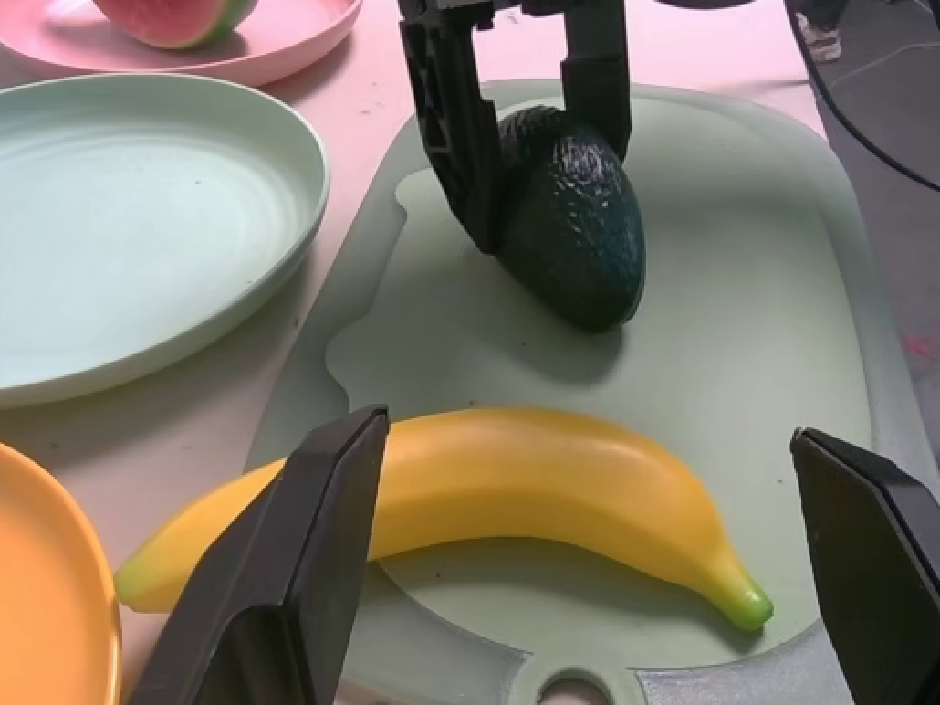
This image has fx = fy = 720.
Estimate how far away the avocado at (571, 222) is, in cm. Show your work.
Real size ≈ 7.1 cm
Opposite edges: (569, 319), (575, 119)
Size in pixels = √((575 - 569)² + (319 - 119)²) = 200 px
Depth = focal length · real size / size in pixels = 720 · 7.1 / 200 = 25.6 cm
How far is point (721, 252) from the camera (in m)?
0.286
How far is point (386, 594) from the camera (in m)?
0.185
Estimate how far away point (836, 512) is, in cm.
10.8
